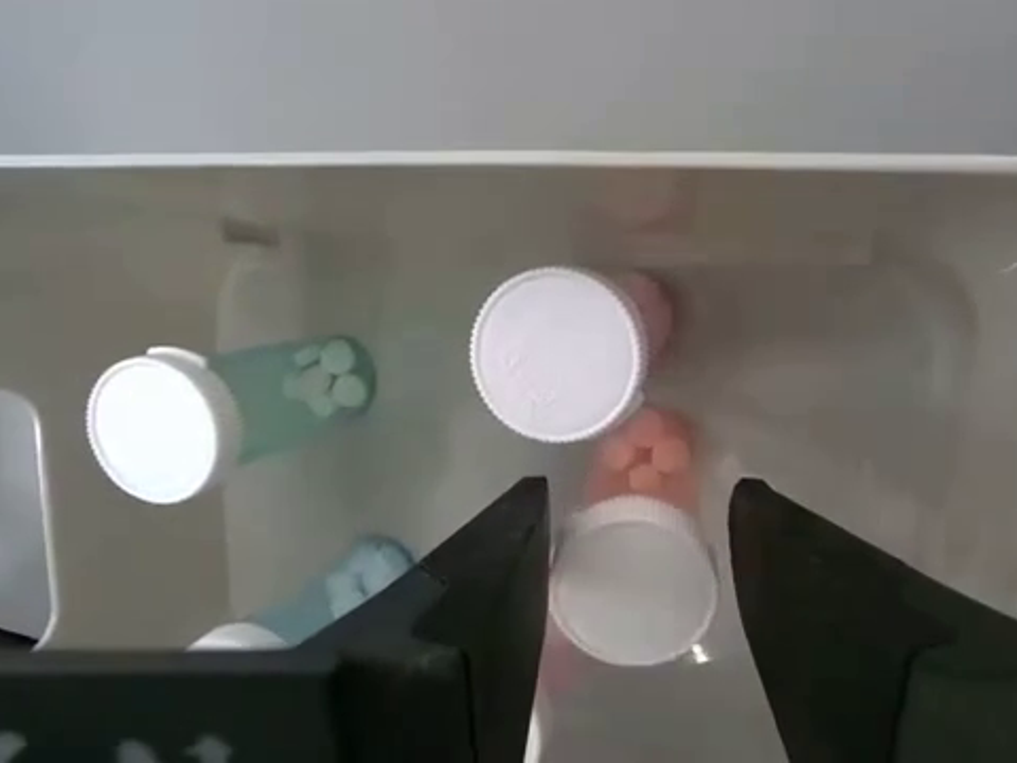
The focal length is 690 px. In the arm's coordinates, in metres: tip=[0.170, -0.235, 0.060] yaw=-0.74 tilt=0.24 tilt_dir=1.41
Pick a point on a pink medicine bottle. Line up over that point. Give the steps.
Pink medicine bottle: pixel (628, 575)
Going straight down, the gripper lands at: (641, 507)
Gap right in the picture ≈ -0.002 m
Gap up in the picture ≈ -0.007 m
Picture right, in the arm's axes = (cos(yaw), sin(yaw)) = (cos(-0.74), sin(-0.74)) = (0.738, -0.674)
Picture up, in the arm's axes = (-sin(yaw), cos(yaw)) = (0.674, 0.738)
Move = gap right * picture right + gap up * picture up = -0.002 * (0.738, -0.674) + (-0.007) * (0.674, 0.738) = (-0.006, -0.004) m
Target = tip + move = (0.170, -0.235) + (-0.006, -0.004) = (0.164, -0.239) m
Length of the move = sqrt((-0.006)^2 + (-0.004)^2) = 0.007 m
Lined up before the move (within 0.02 m)? 0.007 < 0.02, so yes
